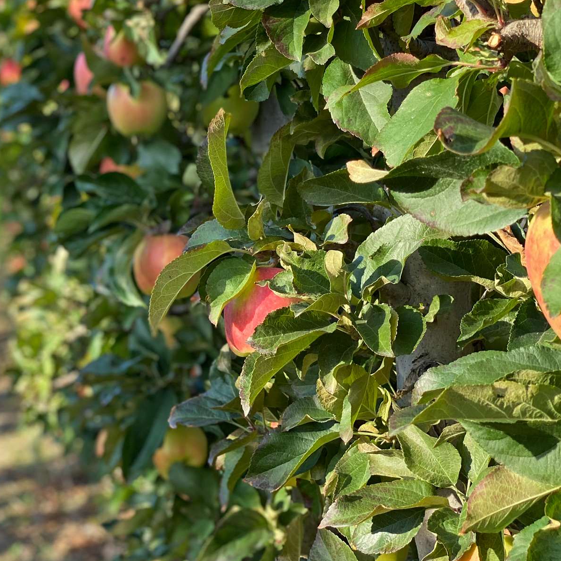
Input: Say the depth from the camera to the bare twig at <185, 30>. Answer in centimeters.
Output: 157 cm.
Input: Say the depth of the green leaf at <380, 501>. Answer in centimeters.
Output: 91 cm.
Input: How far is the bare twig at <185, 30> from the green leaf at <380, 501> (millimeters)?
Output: 771 mm.
